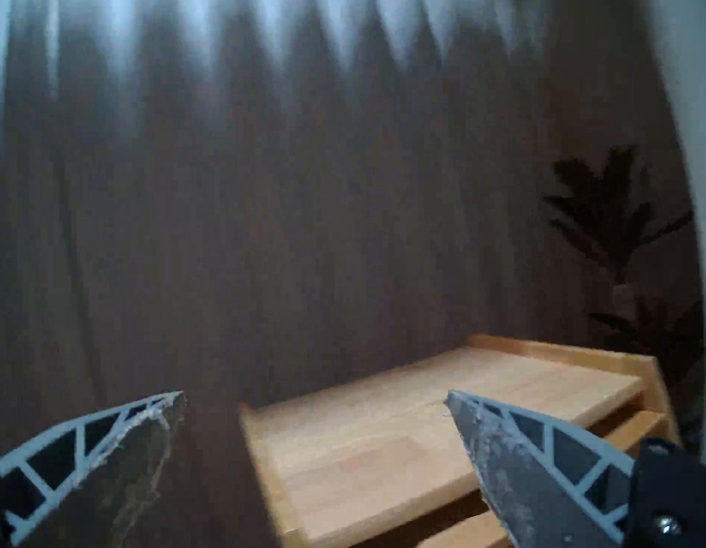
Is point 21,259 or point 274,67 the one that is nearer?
point 21,259

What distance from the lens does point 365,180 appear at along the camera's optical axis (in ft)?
3.944

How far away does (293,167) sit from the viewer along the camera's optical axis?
1127mm

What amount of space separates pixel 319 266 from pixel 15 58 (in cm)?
113.5

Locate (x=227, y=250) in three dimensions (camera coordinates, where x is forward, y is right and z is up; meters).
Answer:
(1.022, -0.357, 0.072)

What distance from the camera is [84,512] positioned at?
0.055m

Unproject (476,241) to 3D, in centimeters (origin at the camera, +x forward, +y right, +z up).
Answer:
(132.9, 44.6, 11.9)

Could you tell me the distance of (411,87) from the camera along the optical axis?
1305mm

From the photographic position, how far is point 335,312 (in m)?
1.123

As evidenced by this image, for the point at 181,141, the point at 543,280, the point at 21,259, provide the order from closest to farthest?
1. the point at 21,259
2. the point at 181,141
3. the point at 543,280

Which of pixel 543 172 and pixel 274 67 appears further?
pixel 543 172

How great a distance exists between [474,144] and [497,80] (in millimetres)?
356

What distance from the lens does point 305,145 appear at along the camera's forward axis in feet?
3.770

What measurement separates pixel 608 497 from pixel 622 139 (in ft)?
6.350

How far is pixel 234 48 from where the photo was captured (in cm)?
110.4

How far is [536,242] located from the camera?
1437mm

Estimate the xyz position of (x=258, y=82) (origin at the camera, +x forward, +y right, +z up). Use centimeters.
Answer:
(112.0, -29.4, 61.0)

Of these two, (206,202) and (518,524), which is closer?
(518,524)

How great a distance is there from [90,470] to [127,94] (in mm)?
1222

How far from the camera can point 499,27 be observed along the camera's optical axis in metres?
1.541

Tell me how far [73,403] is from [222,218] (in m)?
0.646

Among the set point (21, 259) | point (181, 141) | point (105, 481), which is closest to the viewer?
point (105, 481)

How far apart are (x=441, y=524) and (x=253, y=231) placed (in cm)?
93.6
